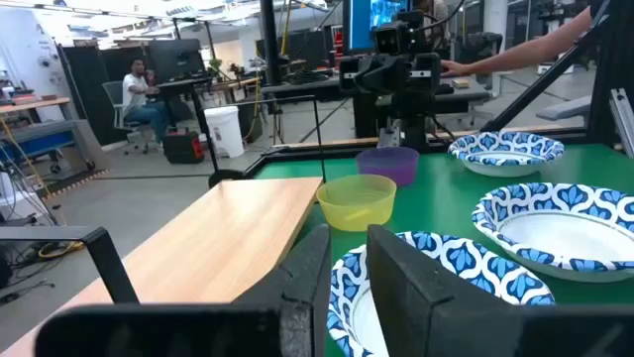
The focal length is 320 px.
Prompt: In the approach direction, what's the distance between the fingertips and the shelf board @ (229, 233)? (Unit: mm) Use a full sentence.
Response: The approach depth from the fingertips to the shelf board @ (229, 233) is about 287 mm.

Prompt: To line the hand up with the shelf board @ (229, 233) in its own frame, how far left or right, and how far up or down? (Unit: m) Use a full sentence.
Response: To line the gripper up with the shelf board @ (229, 233) in its own frame, it should move 0.134 m left and 0.158 m down.

